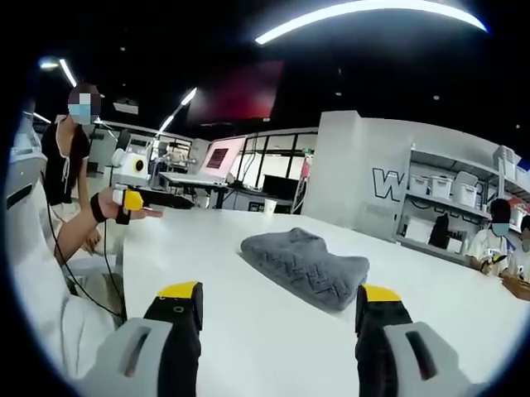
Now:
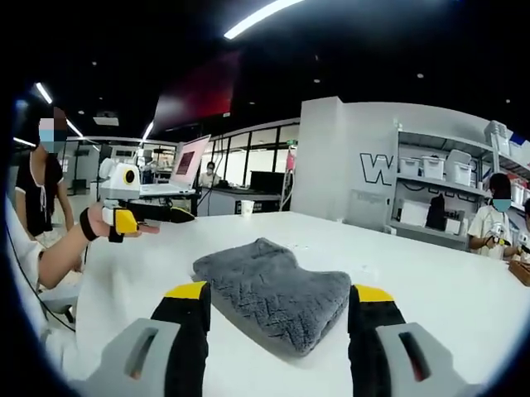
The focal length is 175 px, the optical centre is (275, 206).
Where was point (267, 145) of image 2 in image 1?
[283, 151]
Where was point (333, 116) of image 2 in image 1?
[350, 129]
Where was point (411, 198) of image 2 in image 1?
[417, 215]
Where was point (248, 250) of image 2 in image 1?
[287, 235]
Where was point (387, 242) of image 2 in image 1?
[394, 250]
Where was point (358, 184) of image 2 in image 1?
[368, 198]
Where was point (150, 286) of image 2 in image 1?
[201, 258]
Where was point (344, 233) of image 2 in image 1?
[355, 238]
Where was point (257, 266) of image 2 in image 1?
[299, 247]
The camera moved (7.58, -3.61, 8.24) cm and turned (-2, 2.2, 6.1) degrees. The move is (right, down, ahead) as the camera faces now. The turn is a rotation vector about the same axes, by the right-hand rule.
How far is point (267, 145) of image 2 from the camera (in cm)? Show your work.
Match in image 1: (283, 151)
Lens distortion: small
With the camera's turn undone = (283, 151) rotated by (2, -2.2, -6.1) degrees = (270, 144)
Disparity in x = 270 - 267 = 3 px, too small to triangulate
Depth ~ 423.9 cm
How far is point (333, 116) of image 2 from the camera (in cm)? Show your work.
Match in image 1: (350, 129)
Lens distortion: too large to triangulate
Depth ~ 244.7 cm
